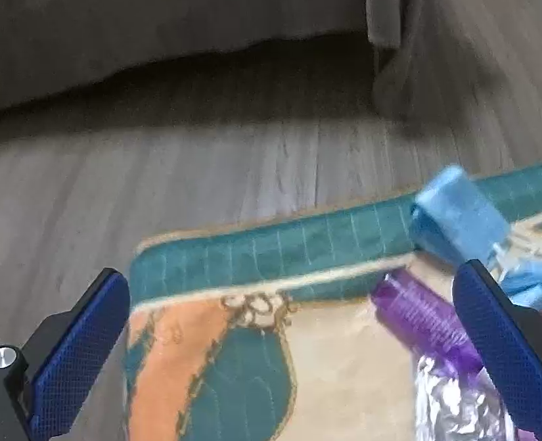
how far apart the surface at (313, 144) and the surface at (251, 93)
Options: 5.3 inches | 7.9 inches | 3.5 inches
7.9 inches

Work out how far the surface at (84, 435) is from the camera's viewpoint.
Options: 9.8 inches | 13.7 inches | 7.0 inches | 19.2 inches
19.2 inches

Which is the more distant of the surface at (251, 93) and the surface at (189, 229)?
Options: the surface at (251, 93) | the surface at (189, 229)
the surface at (251, 93)

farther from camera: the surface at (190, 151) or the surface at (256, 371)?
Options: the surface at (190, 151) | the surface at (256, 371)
the surface at (190, 151)

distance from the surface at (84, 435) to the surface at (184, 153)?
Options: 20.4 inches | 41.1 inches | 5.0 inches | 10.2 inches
20.4 inches

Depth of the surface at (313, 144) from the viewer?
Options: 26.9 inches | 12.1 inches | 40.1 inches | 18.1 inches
26.9 inches

